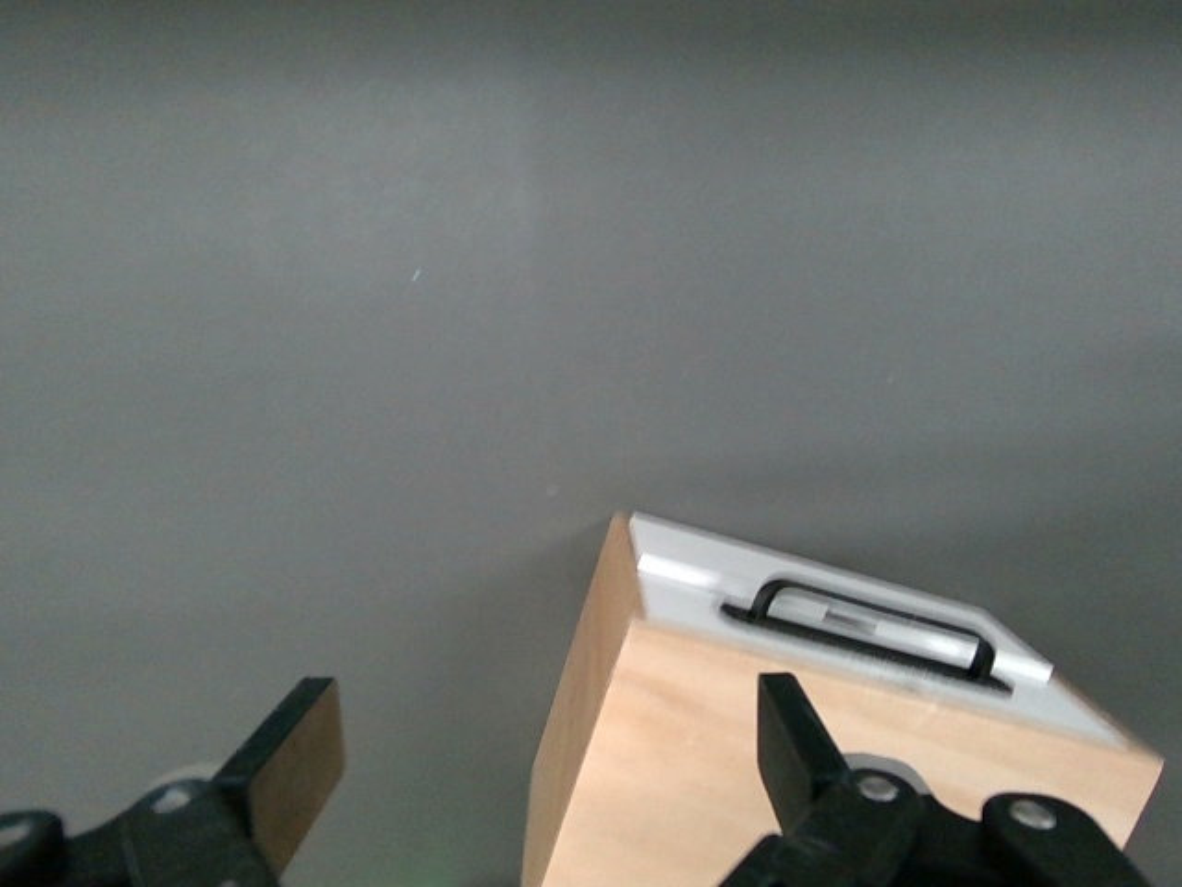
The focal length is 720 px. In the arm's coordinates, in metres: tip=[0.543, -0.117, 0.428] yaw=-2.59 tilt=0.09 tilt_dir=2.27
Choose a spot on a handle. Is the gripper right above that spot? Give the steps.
Handle: at (859, 623)
Going straight down, the gripper lands at: (577, 432)
Error right in the image ≈ 0.187 m
Error up in the image ≈ -0.110 m
Image right, in the arm's axes = (cos(yaw), sin(yaw)) = (cos(-2.59), sin(-2.59)) = (-0.852, -0.524)
Image up, in the arm's axes = (-sin(yaw), cos(yaw)) = (0.524, -0.852)
Move = error right × image right + error up × image up = 0.187 × (-0.852, -0.524) + (-0.110) × (0.524, -0.852) = (-0.217, -0.004) m
New position = tip + move = (0.543, -0.117) + (-0.217, -0.004) = (0.326, -0.121) m
Length of the move = √((-0.217)² + (-0.004)²) = 0.217 m
Lined up (within 0.02 m)? 0.217 ≥ 0.02, so no
